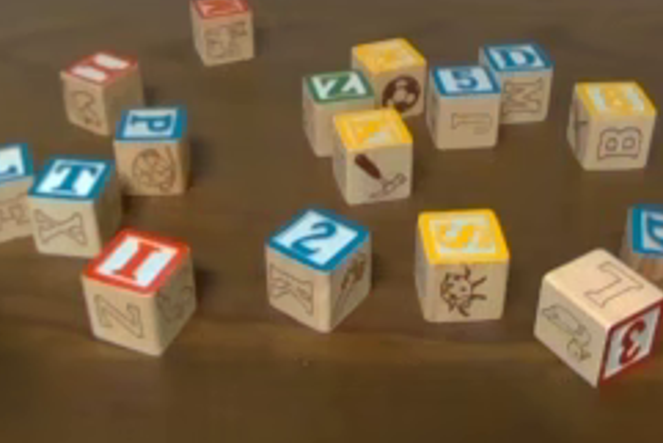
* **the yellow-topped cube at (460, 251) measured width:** 32 mm
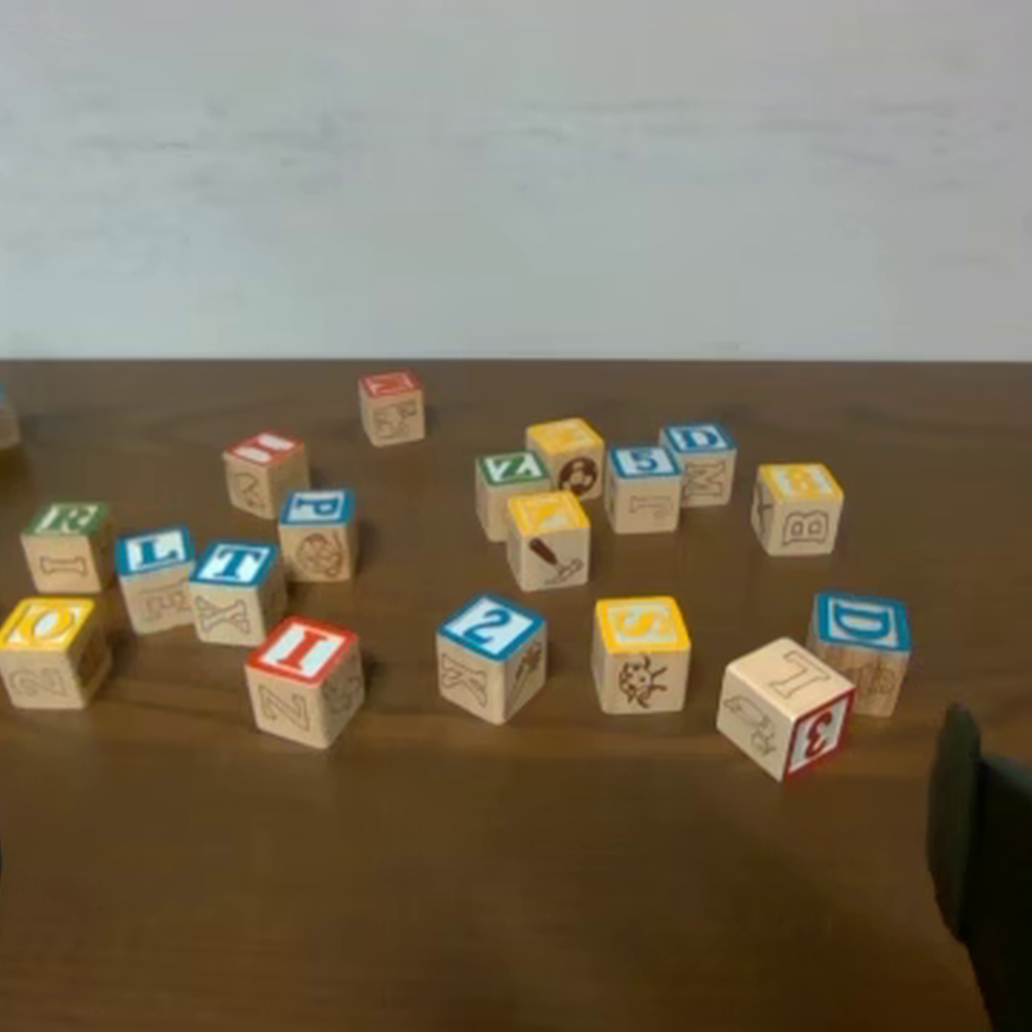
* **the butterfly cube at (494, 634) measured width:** 41 mm
